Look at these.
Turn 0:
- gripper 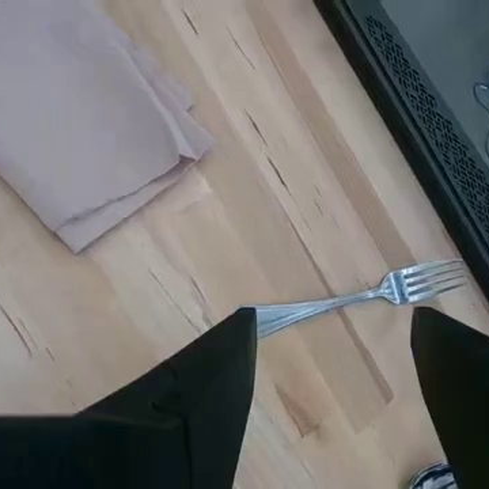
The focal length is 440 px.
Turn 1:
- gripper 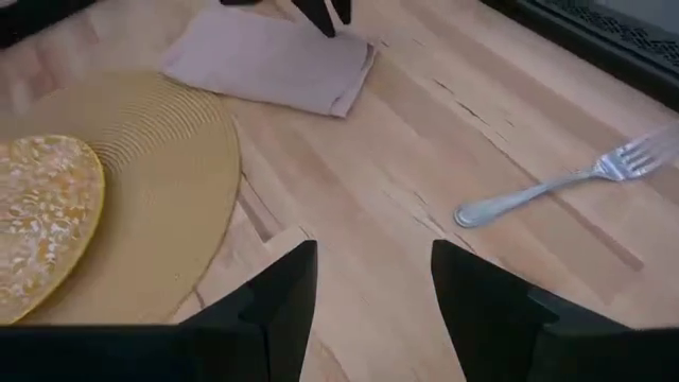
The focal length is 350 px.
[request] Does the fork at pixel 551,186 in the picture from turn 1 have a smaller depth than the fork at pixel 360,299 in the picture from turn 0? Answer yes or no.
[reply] Yes.
